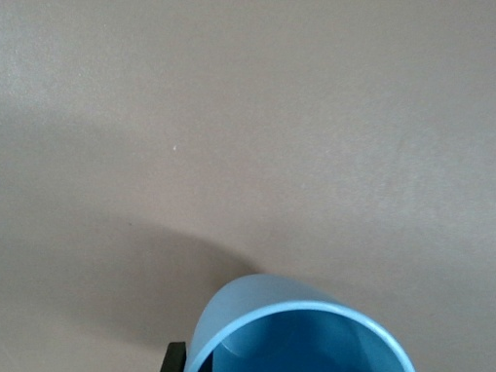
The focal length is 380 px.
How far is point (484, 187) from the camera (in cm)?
22.0
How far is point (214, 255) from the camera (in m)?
0.228
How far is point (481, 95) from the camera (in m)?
0.211
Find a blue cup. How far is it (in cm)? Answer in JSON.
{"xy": [278, 335], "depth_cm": 23.1}
